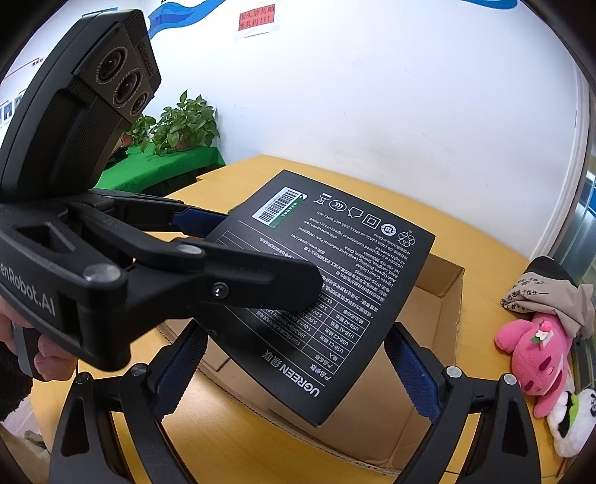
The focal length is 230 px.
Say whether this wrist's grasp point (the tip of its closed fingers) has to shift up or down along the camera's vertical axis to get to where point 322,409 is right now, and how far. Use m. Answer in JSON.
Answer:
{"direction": "down", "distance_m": 0.020}

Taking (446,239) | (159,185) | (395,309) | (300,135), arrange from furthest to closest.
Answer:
(159,185), (300,135), (446,239), (395,309)

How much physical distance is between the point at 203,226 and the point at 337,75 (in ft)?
2.775

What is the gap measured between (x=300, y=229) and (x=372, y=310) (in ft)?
0.159

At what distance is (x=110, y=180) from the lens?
2.747 feet

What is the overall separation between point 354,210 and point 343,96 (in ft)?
2.692

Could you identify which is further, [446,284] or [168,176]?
[168,176]

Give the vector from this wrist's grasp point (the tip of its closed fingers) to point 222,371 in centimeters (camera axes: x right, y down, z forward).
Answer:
(-9.6, 11.4, 13.3)

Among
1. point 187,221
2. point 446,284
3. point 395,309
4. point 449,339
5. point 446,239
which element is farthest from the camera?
point 446,239

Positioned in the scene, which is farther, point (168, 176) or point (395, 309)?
point (168, 176)

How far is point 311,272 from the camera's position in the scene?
0.079 metres

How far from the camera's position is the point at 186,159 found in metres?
1.037

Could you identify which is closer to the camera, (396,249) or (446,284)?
(396,249)

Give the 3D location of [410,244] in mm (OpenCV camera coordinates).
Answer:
(51, -5, 92)

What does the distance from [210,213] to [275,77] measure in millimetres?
972

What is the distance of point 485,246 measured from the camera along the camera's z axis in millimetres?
551

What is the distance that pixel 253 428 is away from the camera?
212mm

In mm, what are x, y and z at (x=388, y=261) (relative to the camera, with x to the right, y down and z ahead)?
(39, 2, 91)

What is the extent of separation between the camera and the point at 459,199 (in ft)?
2.096

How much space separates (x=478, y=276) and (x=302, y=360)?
1.907 feet

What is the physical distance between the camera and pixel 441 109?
1.676 feet

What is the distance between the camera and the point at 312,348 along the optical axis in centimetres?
8.1

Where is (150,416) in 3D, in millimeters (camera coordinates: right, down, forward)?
(-42, 46, 44)

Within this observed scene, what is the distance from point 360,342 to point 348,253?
0.123 feet

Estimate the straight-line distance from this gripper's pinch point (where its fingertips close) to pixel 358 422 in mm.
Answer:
202

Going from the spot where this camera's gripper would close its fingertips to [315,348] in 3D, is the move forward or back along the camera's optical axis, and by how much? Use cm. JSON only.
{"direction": "back", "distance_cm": 4.8}

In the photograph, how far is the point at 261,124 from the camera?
941 millimetres
